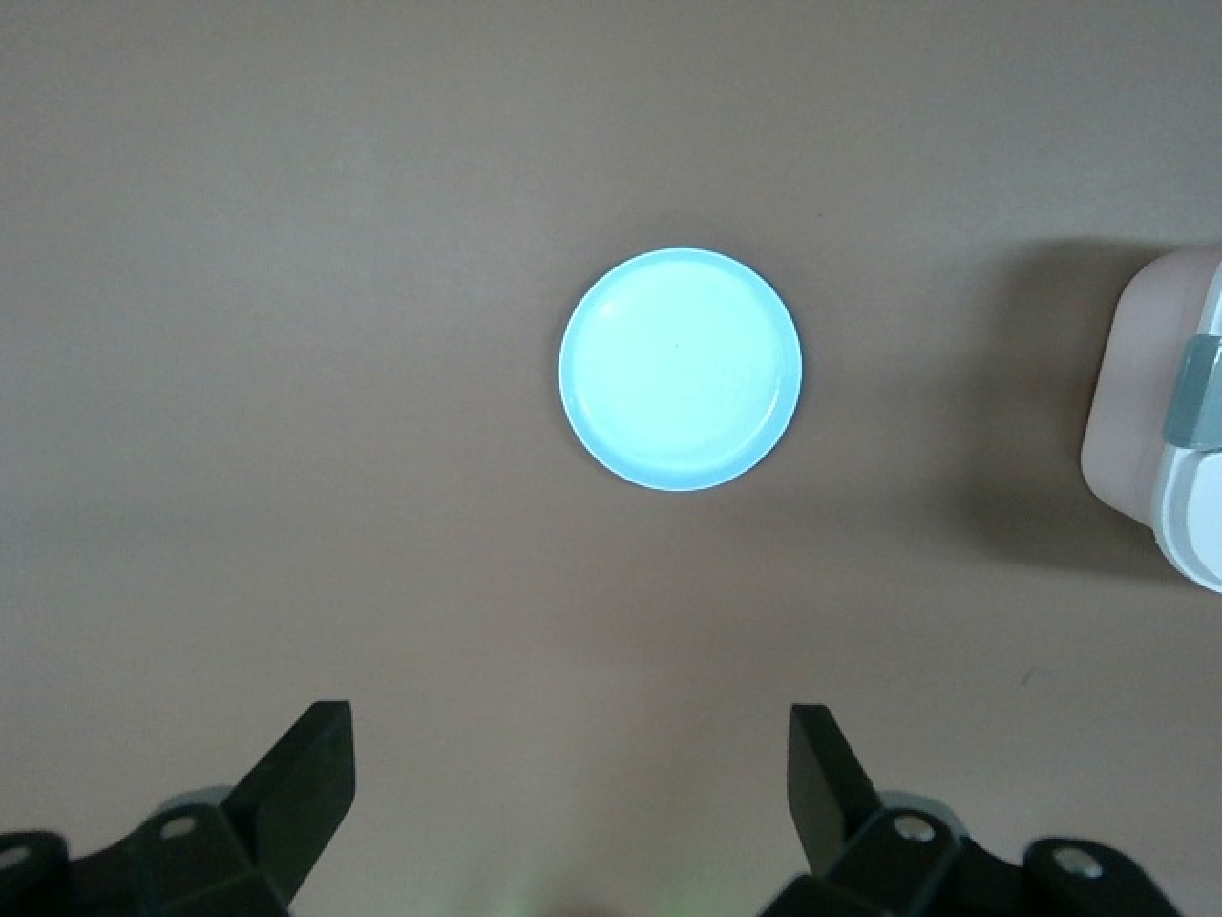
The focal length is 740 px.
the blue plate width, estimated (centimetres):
19
